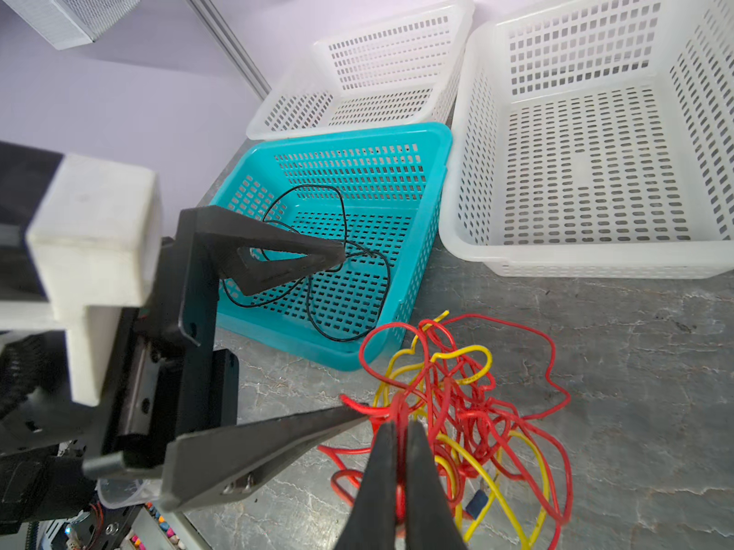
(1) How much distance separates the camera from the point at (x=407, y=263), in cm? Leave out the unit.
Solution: 26.4
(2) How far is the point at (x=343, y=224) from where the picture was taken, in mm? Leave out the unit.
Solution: 483
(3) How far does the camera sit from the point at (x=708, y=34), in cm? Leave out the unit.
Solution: 27.3
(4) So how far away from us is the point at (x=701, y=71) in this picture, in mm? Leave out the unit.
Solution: 279
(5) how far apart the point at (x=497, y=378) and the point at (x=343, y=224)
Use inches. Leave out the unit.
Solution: 11.9
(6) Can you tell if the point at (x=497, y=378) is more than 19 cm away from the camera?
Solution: Yes.
